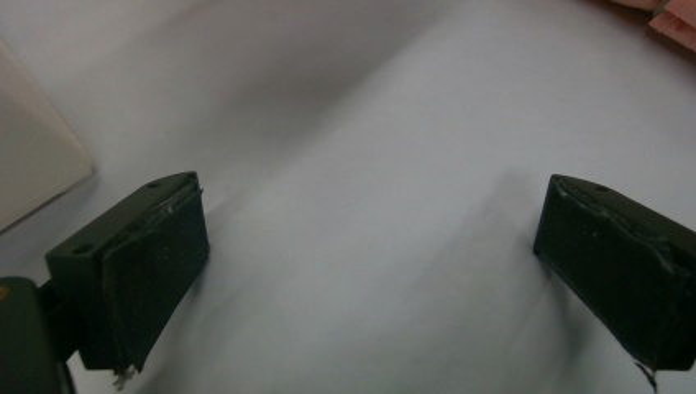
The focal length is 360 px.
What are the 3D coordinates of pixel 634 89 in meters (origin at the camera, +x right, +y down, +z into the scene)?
(0.104, -0.039, 0.128)

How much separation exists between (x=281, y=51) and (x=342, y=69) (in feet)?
0.076

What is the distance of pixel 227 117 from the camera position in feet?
0.380

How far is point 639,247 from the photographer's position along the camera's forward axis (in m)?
0.061

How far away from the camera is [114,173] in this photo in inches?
4.18

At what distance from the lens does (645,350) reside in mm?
61

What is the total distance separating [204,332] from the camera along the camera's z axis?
9.0cm

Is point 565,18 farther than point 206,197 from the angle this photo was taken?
Yes

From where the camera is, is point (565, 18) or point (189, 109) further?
point (565, 18)

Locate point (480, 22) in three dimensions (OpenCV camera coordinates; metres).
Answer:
(0.052, -0.069, 0.139)

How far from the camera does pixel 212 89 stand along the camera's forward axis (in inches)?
4.73

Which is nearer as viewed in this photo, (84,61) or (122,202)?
(122,202)

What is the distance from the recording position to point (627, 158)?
115 millimetres

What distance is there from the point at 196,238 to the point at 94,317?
0.029m

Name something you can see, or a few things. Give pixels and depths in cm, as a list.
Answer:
- box (32, 164): 8.9 cm

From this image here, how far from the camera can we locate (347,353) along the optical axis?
8.9 centimetres

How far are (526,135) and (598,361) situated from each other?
68 mm

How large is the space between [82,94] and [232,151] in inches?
2.22
